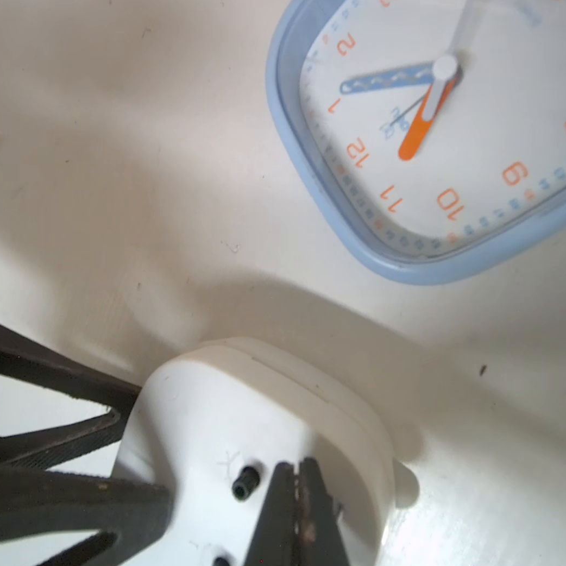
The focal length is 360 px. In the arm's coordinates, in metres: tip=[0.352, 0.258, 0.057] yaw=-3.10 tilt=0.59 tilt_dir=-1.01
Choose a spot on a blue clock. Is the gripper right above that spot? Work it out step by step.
Blue clock: pixel (492, 113)
Spot straight below the gripper: (328, 425)
Error right in the picture ≈ 0.050 m
Error up in the picture ≈ 0.089 m
Picture right, in the arm's axes = (cos(yaw), sin(yaw)) = (cos(-3.10), sin(-3.10)) = (-0.999, -0.042)
Picture up, in the arm's axes = (-sin(yaw), cos(yaw)) = (0.042, -0.999)
Move = error right × picture right + error up × picture up = 0.050 × (-0.999, -0.042) + 0.089 × (0.042, -0.999) = (-0.046, -0.091) m
Goal = tip + move = (0.352, 0.258) + (-0.046, -0.091) = (0.306, 0.167) m
Distance to move = √((-0.046)² + (-0.091)²) = 0.102 m
Lined up (within 0.02 m)? 0.102 ≥ 0.02, so no
